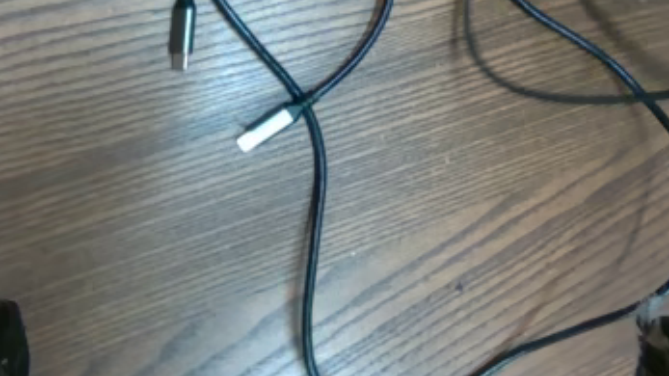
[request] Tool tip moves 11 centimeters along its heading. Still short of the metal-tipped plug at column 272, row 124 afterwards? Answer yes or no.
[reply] yes
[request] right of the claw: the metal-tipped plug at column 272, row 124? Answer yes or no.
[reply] no
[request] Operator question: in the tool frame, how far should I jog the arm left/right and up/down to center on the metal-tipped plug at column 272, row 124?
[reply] 3.2 centimeters left and 6.1 centimeters down
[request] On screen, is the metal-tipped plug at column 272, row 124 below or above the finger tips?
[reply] above
